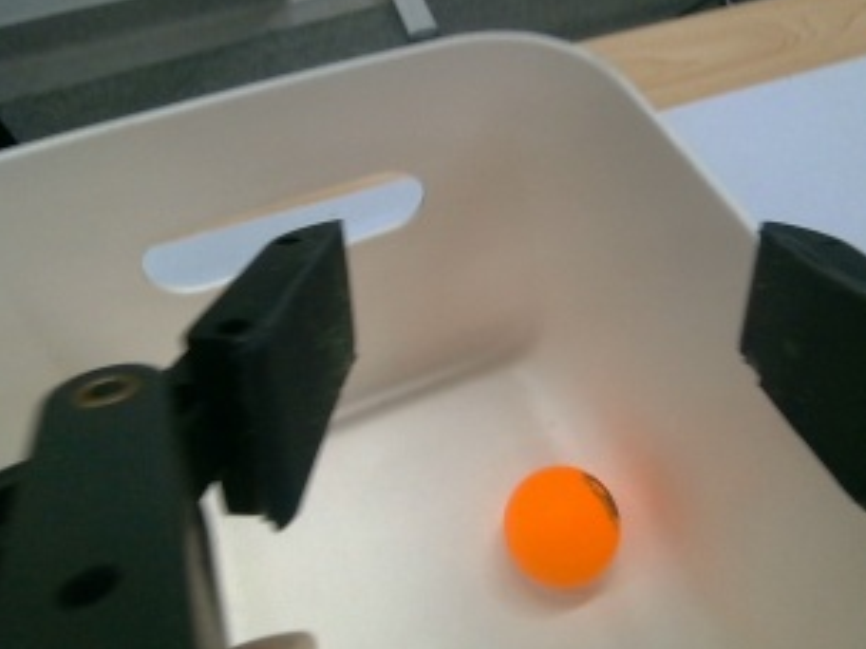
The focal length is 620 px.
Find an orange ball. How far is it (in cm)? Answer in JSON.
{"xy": [562, 513], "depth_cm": 22.4}
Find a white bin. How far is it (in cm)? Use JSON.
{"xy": [548, 297], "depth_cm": 24.1}
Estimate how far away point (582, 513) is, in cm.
22.4
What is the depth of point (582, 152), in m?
0.169
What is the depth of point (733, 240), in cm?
13.4
